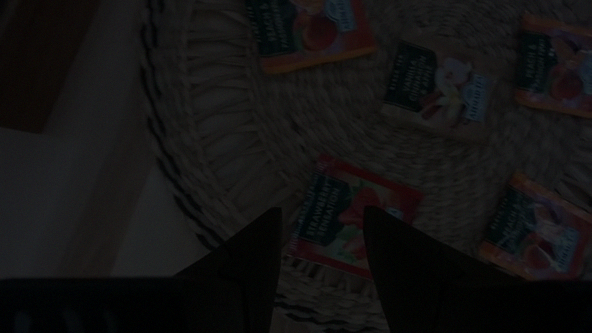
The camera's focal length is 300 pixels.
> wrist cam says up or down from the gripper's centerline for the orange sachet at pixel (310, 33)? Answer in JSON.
{"answer": "up"}
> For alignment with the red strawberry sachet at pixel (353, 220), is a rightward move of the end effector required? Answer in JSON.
{"answer": true}
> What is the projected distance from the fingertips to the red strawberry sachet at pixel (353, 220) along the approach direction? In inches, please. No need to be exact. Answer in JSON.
{"answer_in": 3}
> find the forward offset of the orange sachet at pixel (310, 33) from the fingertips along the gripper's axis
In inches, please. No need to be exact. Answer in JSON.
{"answer_in": 4}
